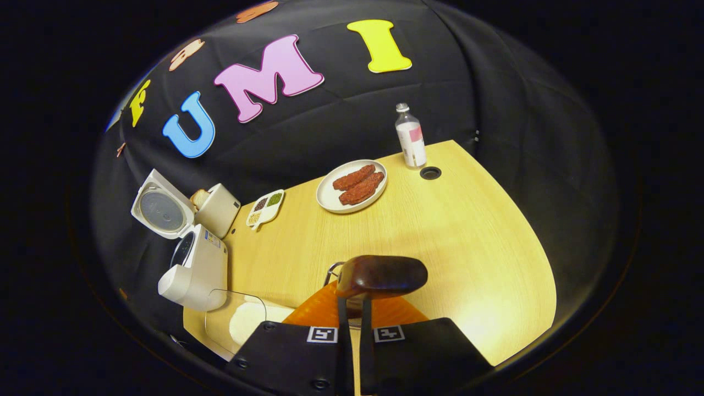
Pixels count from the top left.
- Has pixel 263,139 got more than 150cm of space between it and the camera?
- no
